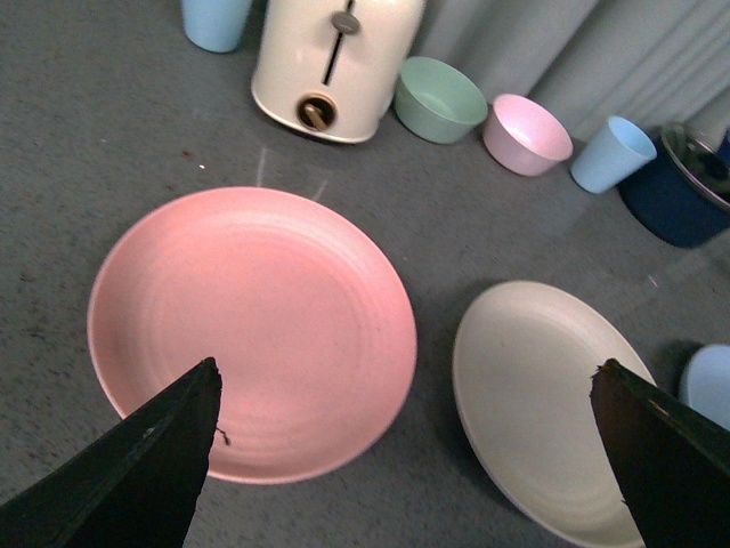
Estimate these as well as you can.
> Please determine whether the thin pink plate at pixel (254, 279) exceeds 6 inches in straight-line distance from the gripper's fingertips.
yep
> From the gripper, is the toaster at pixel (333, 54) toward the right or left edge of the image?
left
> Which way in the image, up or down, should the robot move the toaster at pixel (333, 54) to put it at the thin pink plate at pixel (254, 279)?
down
